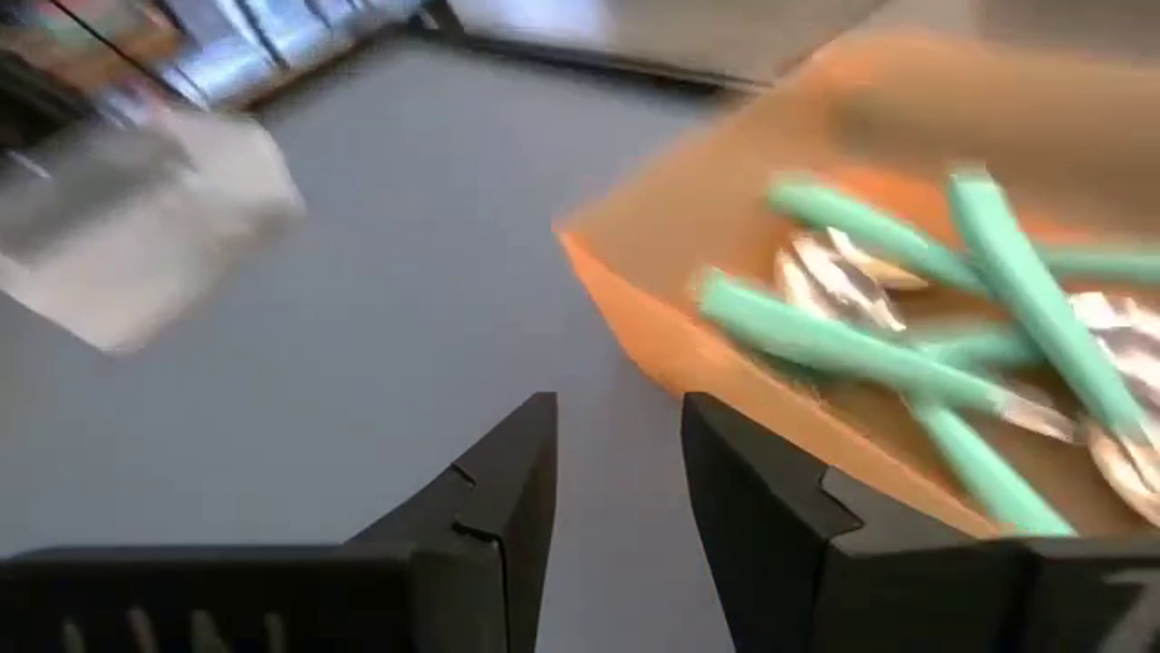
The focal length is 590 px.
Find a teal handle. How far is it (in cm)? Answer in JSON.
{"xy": [1024, 287], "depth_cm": 19.8}
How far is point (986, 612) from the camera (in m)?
0.041
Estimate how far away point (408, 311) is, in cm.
32.6
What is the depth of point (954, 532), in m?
0.062
